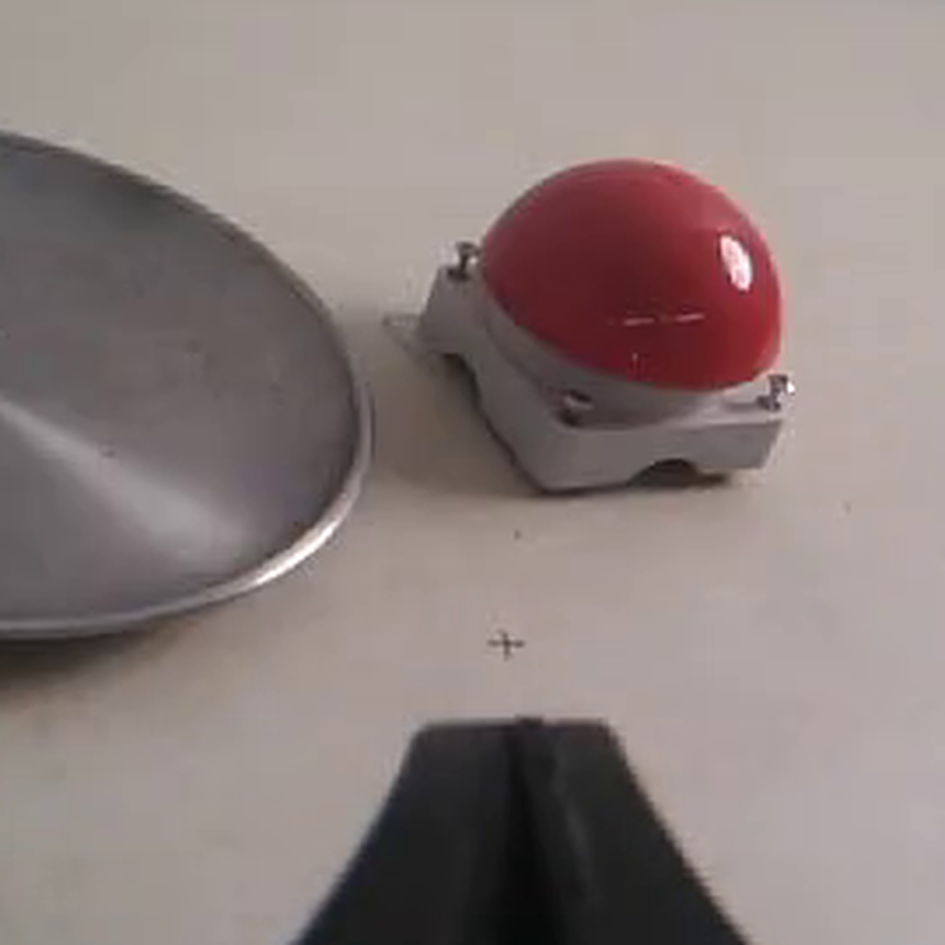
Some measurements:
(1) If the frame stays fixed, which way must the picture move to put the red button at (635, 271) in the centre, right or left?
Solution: Left
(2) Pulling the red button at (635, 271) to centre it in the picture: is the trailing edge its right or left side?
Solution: Right
